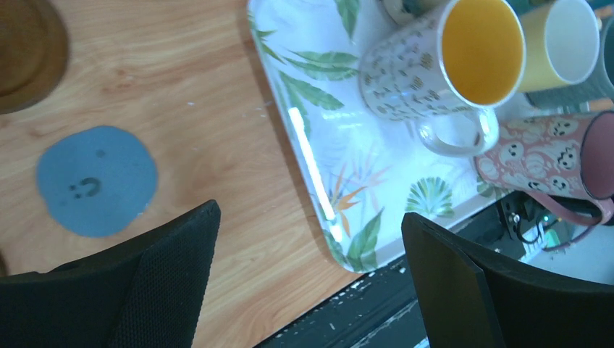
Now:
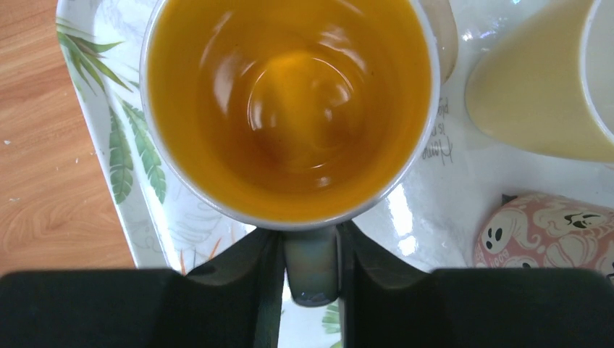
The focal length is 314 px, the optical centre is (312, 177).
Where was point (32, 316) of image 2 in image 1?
on the gripper
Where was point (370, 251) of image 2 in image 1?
on the gripper
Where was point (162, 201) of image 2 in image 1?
[308, 140]
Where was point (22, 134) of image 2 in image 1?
[203, 97]
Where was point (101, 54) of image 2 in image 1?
[263, 38]
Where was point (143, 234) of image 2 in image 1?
[301, 163]
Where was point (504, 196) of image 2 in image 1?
hidden
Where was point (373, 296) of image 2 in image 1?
on the gripper
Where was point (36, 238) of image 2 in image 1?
[215, 178]
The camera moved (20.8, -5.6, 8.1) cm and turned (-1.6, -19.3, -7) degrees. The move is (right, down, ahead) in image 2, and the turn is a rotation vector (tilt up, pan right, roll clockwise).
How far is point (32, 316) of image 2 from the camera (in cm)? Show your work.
In image 1: it moves with the camera, so can't triangulate
Depth by eye: about 3.1 cm
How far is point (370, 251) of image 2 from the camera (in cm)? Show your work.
In image 1: it moves with the camera, so can't triangulate
Depth by eye: about 9.2 cm
